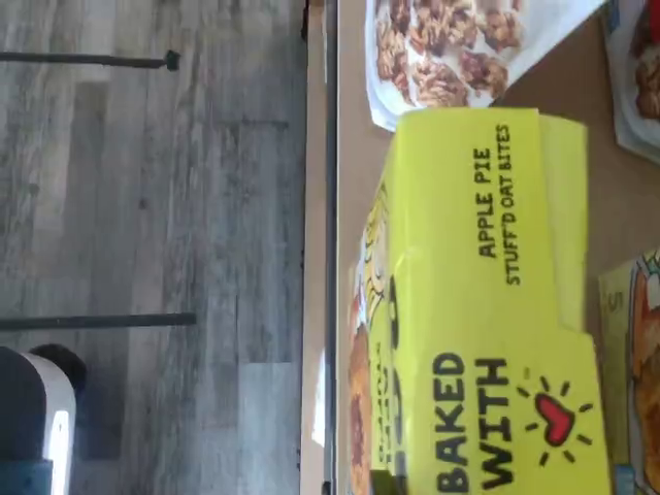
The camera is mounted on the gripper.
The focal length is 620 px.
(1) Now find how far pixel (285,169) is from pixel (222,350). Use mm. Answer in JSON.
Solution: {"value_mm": 328}
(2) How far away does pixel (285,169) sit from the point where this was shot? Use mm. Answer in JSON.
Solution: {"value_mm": 1085}
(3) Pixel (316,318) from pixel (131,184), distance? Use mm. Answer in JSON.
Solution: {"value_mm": 397}
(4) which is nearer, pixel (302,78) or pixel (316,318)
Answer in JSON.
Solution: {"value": "pixel (316,318)"}
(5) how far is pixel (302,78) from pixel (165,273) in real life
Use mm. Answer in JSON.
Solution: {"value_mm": 429}
